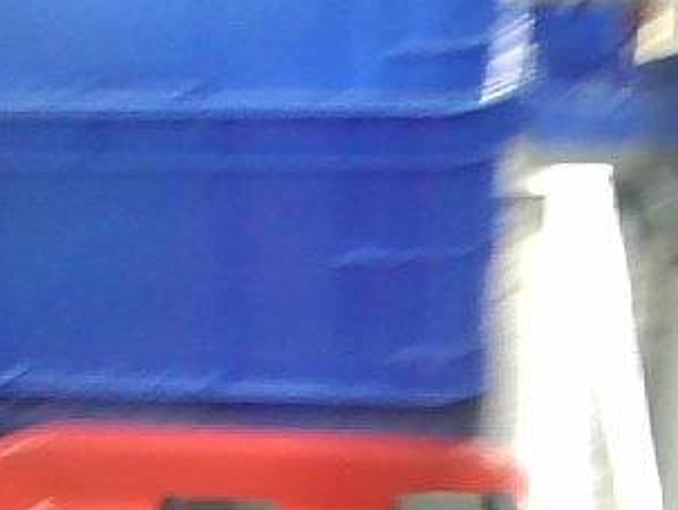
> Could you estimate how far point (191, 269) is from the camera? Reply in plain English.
23.0 inches.
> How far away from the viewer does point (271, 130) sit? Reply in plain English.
I'd estimate 21.5 inches.
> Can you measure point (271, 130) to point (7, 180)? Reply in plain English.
The distance is about 5.8 inches.
